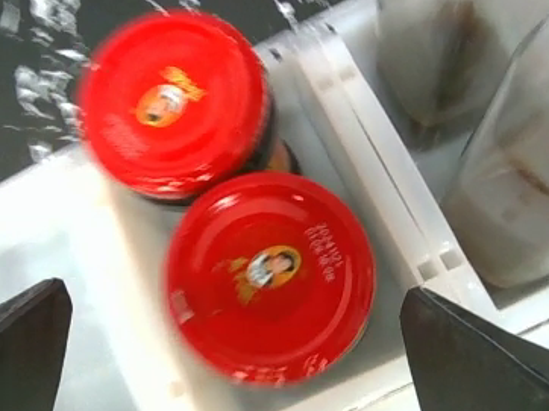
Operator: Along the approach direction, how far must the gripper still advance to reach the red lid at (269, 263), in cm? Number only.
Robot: 2.6
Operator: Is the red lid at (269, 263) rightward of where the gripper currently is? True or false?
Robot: True
